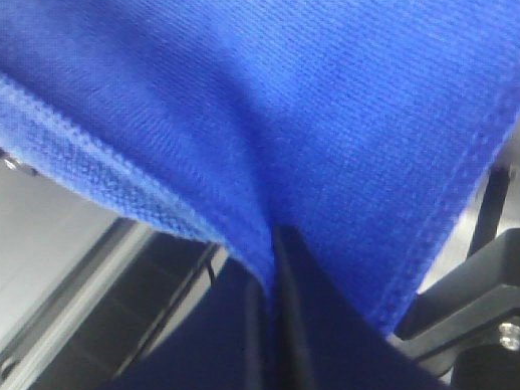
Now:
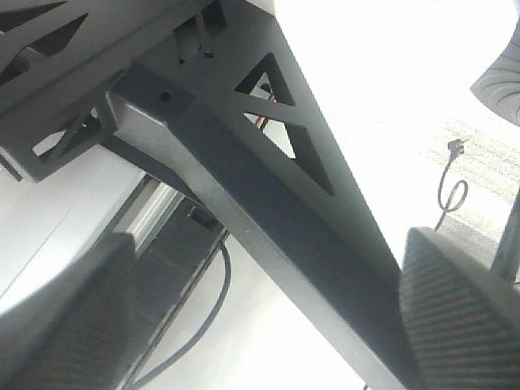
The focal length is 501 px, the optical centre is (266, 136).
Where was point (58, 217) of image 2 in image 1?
[52, 233]
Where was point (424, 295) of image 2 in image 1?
on the gripper
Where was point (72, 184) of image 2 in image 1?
[67, 203]
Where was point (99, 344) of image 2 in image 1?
on the gripper
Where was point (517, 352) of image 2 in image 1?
on the gripper
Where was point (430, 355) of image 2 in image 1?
on the gripper
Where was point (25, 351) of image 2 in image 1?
on the gripper
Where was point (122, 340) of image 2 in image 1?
on the gripper
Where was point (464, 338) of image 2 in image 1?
on the gripper
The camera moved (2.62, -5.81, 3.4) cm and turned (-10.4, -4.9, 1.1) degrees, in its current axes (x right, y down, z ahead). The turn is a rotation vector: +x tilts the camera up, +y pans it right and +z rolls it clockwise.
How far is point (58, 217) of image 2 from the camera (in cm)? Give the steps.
Match in image 1: (52, 233)
Lens distortion: small
Without the rotation = (52, 233) rotated by (10.4, 4.9, -1.1) degrees = (105, 143)
Shift in y = 143 - 217 = -74 px
Pixels from centre = 143 - 136 = 7 px
Depth = (focal length * move down - pixels from centre * move ahead) / shift = (501 * (-5.81) - 7 * 3.4) / (-74) = (-2910.81 - 23.8) / (-74) = -2934.61 / (-74) = 39.7 cm
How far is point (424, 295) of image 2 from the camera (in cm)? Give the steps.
Match in image 1: it moves with the camera, so can't triangulate
Estimated depth ~ 10.7 cm
